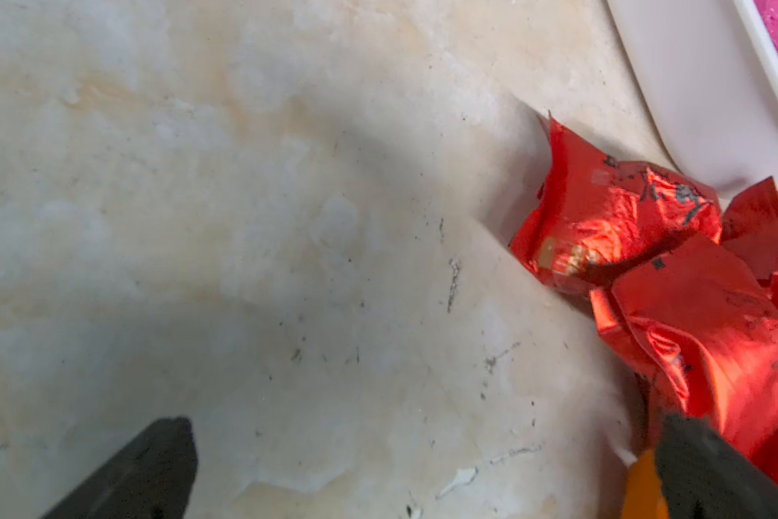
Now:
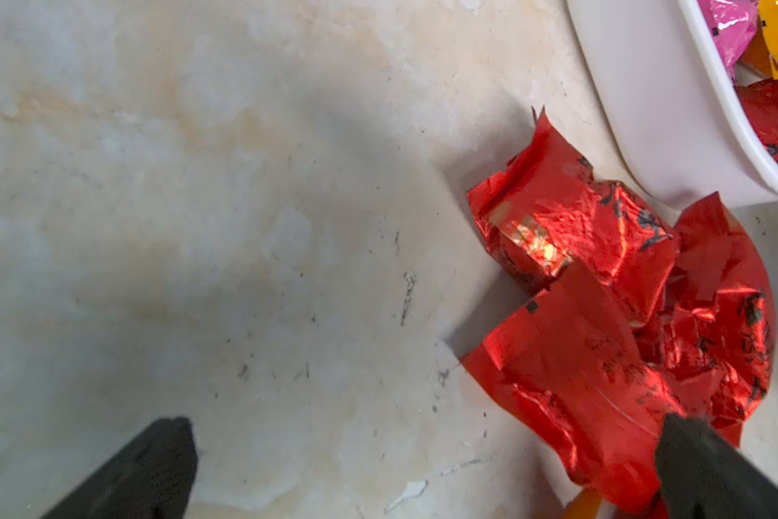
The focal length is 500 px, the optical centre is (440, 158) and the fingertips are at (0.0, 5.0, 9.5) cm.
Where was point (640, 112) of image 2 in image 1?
[684, 98]
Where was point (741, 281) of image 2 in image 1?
out of view
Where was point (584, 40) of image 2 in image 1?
[622, 28]
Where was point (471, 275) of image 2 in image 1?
[515, 264]
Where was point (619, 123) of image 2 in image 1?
[661, 111]
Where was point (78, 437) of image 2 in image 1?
[139, 415]
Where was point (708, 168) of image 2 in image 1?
[759, 153]
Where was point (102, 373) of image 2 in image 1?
[161, 354]
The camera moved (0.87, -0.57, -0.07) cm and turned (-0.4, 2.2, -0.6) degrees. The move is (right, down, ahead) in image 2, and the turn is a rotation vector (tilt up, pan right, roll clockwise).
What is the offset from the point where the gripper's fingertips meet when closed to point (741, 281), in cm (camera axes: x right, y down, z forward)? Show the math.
Same point in image 1: out of view, so can't triangulate
Depth by eye ≈ 18.5 cm
Right of the camera ≈ 11.2 cm
Down from the camera ≈ 4.3 cm
From the fingertips = (right, down, depth) − fingertips = (11.2, 4.3, 18.5) − (0.0, 5.0, 9.5) = (11.2, -0.7, 9.0) cm
Between the fingers? no
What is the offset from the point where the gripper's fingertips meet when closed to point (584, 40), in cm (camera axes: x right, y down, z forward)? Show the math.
Same point in image 1: (622, 28)
Lens distortion: small
Corrected for the turn = (622, 28) rotated by (0.4, -2.2, 0.6) degrees = (602, 28)
Disparity in x = 602 − 584 = 18 px
Pixels from centre = 602 − 440 = 162 px
Depth = (focal length × move right − pixels from centre × move ahead) ÷ disparity = (500 × 0.87 − 162 × (-0.07)) ÷ 18 = (435 − (-11.34)) ÷ 18 = 446.34 ÷ 18 = 24.8 cm
Right of the camera ≈ 7.2 cm
Down from the camera ≈ -5.5 cm
From the fingertips = (right, down, depth) − fingertips = (7.2, -5.5, 24.8) − (0.0, 5.0, 9.5) = (7.2, -10.5, 15.3) cm
Between the fingers? no
